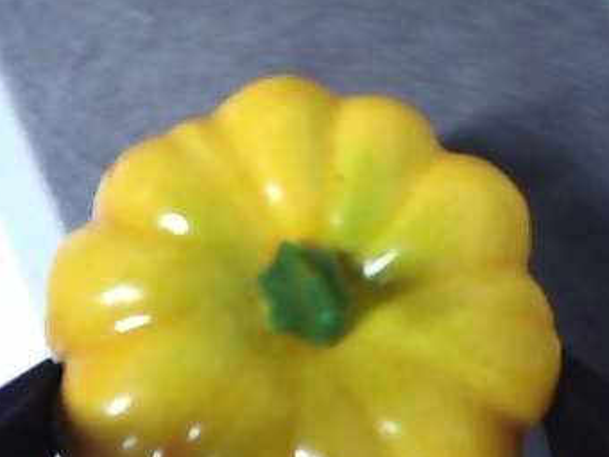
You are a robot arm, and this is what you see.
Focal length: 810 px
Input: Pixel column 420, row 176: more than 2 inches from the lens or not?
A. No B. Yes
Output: B
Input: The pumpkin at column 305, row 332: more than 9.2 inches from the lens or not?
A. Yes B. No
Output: B
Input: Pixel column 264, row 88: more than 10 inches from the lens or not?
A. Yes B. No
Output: B
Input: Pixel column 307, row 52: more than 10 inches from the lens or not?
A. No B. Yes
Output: A
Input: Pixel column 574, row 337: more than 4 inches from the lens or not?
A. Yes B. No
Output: A
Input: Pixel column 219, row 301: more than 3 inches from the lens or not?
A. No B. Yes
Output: B
